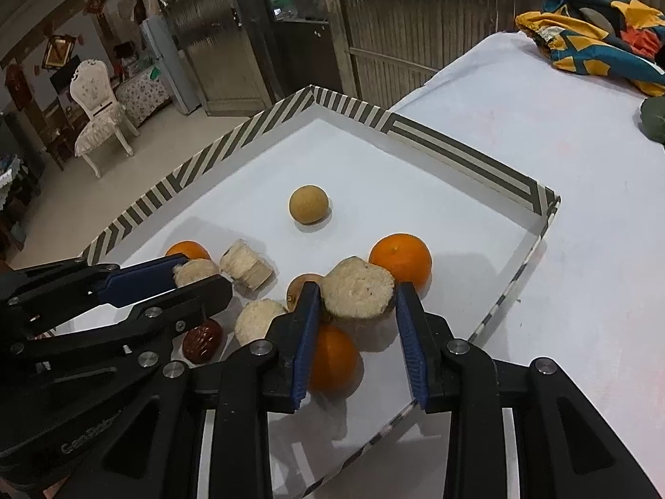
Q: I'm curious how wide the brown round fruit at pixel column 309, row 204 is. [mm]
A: Approx. 26 millimetres
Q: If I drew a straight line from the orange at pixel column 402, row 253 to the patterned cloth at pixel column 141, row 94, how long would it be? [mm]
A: Approx. 3306 millimetres
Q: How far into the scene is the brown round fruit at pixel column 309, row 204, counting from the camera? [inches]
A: Approx. 7.1 inches
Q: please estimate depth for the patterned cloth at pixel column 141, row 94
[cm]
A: Approx. 226.4 centimetres
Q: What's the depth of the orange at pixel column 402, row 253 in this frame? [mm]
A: Approx. 137 millimetres
